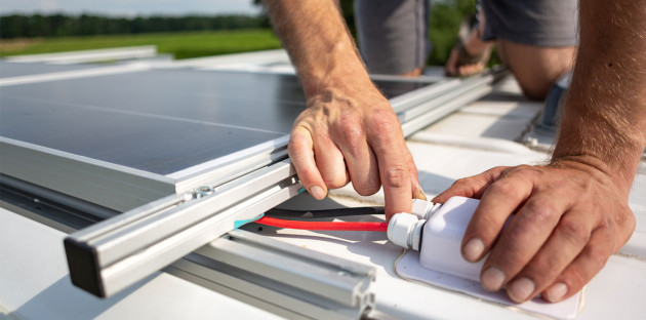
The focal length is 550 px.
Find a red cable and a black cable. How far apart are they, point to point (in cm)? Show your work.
Red cable: pixel (322, 225), depth ≈ 35.5 cm
Black cable: pixel (324, 212), depth ≈ 37.8 cm
Difference across the image ≈ 0.6 cm
Depth difference = 37.8 − 35.5 = 2.3 cm
Distance = √(difference across the image² + depth difference²) = √(0.6² + 2.3²) = 2.4 cm
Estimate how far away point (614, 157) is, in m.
0.352
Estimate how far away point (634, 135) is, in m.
0.360
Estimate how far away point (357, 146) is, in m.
0.374
